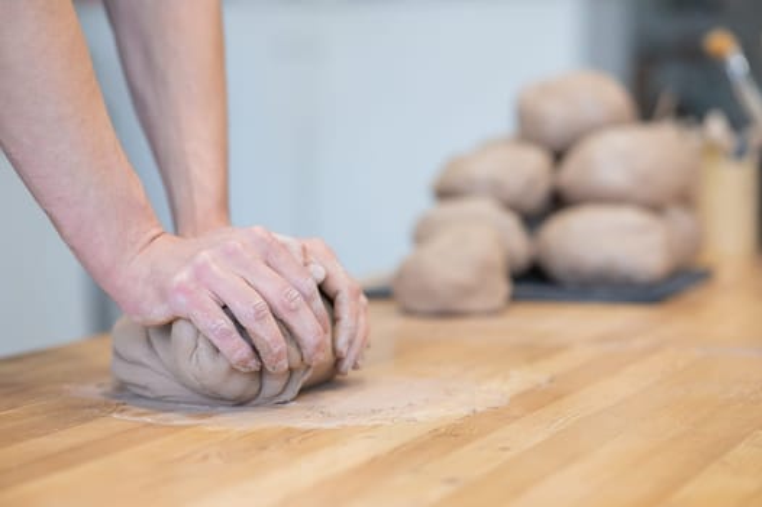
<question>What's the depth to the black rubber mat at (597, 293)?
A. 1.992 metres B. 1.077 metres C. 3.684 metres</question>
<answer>A</answer>
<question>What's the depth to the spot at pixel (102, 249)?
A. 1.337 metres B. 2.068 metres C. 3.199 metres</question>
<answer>A</answer>
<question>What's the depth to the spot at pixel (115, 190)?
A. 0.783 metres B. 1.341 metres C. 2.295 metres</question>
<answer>B</answer>
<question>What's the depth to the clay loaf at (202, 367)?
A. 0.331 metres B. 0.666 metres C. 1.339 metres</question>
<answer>C</answer>
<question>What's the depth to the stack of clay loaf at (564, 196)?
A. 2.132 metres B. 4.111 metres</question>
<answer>A</answer>
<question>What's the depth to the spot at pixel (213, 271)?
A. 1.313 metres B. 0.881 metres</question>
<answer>A</answer>
